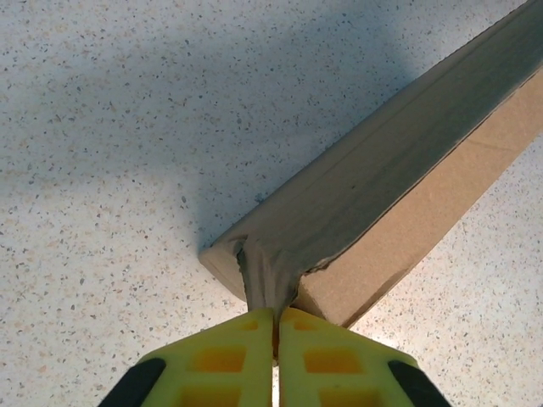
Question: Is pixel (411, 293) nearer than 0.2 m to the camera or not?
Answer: No

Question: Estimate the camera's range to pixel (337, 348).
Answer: Roughly 7.0 cm from the viewpoint.

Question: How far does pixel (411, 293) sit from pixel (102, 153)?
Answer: It's about 30.0 cm.

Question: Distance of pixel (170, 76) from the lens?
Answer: It's about 28.2 cm away.

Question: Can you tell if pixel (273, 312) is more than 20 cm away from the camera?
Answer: No

